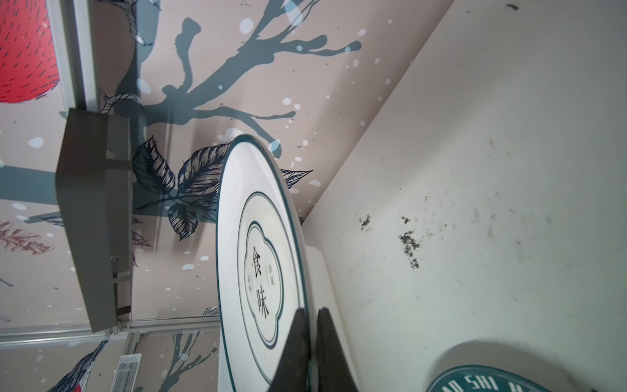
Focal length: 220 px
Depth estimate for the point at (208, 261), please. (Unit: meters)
Estimated at 0.649 meters.

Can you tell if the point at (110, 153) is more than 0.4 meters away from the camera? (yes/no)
no

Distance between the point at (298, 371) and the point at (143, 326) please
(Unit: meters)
About 1.012 meters apart.

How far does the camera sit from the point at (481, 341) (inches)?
8.5 inches.

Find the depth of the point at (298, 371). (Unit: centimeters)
Roughly 6.3 centimeters from the viewpoint.

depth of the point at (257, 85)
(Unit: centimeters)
The point at (257, 85) sits about 35.1 centimeters away.

